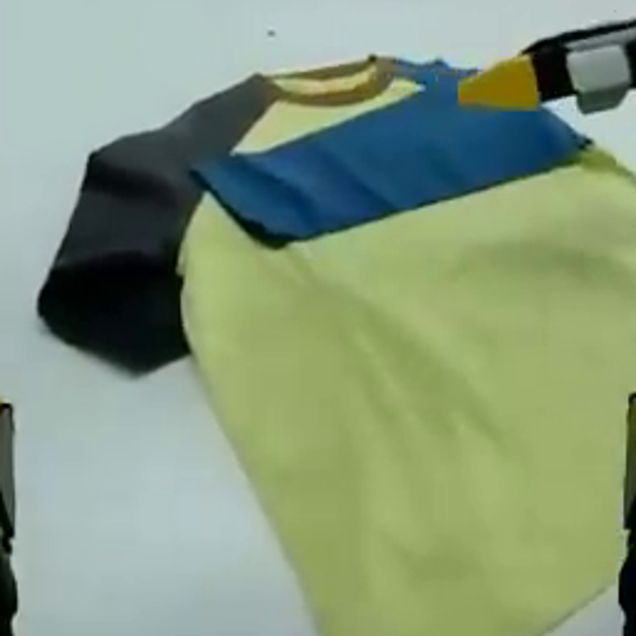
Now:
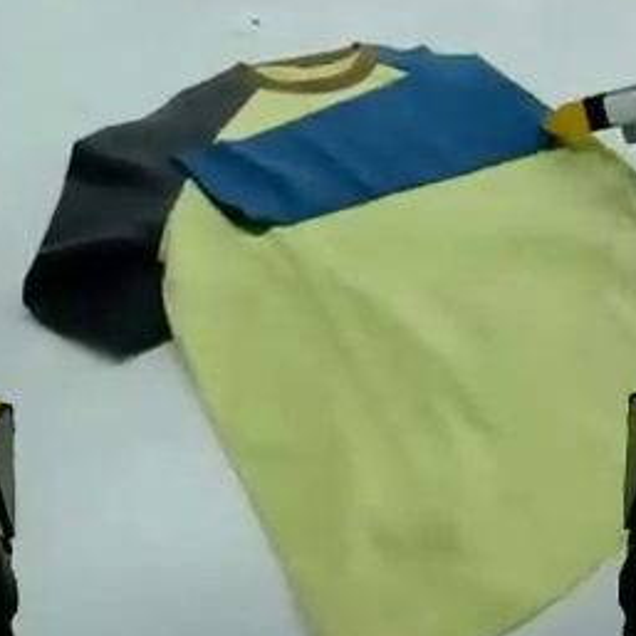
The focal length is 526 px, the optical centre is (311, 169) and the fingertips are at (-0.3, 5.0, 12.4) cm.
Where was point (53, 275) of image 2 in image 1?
[68, 288]
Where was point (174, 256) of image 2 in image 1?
[192, 270]
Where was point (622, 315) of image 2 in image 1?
out of view
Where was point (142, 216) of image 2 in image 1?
[159, 229]
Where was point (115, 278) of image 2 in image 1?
[132, 292]
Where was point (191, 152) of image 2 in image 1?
[209, 164]
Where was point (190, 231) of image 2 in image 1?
[208, 245]
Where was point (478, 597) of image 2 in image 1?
[494, 612]
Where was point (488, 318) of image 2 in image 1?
[504, 336]
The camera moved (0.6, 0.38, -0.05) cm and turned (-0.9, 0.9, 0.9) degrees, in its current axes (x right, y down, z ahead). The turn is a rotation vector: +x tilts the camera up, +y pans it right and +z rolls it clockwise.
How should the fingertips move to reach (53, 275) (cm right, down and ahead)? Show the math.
In image 1: (68, 288)
Lens distortion: too large to triangulate
Estimated depth ≈ 24.5 cm
Right of the camera ≈ -13.4 cm
Down from the camera ≈ 5.5 cm
Offset = (right, down, depth) - fingertips = (-13.4, 5.5, 24.5) - (-0.3, 5.0, 12.4) = (-13.1, 0.5, 12.1) cm
If I closed now, would that point be between the fingertips? no
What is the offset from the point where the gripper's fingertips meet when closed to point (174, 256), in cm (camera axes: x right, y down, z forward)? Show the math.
In image 1: (192, 270)
Lens distortion: too large to triangulate
Estimated depth ≈ 27.1 cm
Right of the camera ≈ -7.3 cm
Down from the camera ≈ 4.6 cm
Offset = (right, down, depth) - fingertips = (-7.3, 4.6, 27.1) - (-0.3, 5.0, 12.4) = (-7.0, -0.4, 14.7) cm
If I closed now, would that point be between the fingertips? no
